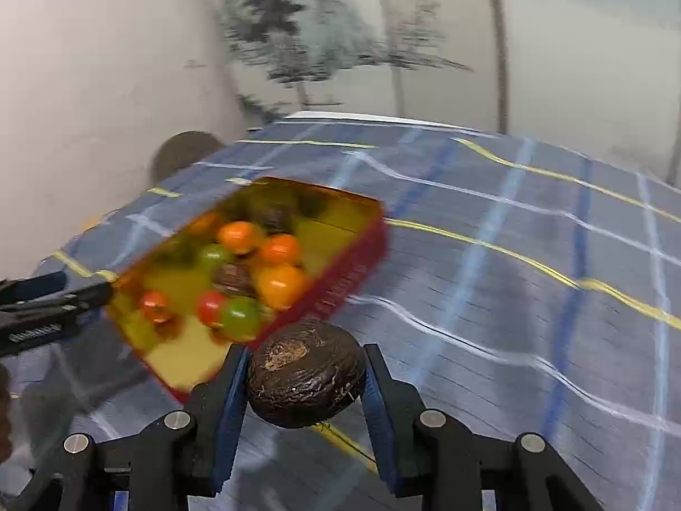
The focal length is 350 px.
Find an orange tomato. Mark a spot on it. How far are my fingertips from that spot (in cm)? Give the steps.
Where the fingertips would meet: pixel (306, 360), depth ≈ 12.9 cm
Orange tomato: pixel (281, 249), depth ≈ 31.8 cm
Forward = object depth - fingertip depth = 31.8 - 12.9 = 18.9 cm
Right of the fingertips ≈ -2.1 cm
Down from the fingertips ≈ -5.0 cm
Distance = sqrt(forward^2 + right^2 + down^2) = sqrt(18.9^2 + (-2.1)^2 + (-5.0)^2) = 19.7 cm
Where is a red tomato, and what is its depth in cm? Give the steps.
Location: (209, 305)
Edge pixels: (204, 324), (215, 290)
Size in the image = sqrt((215 - 204)^2 + (324 - 290)^2) = 36 px
Actual size ≈ 3.1 cm
Distance from the camera = focal length * actual size / size in the image = 350 * 3.1 / 36 = 30.1 cm
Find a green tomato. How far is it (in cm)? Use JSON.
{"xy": [241, 313], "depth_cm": 25.9}
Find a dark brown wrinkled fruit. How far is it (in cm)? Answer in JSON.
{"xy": [306, 371], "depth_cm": 9.8}
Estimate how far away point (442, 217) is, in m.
0.35
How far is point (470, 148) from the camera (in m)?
0.43
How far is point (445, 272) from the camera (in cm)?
28.5
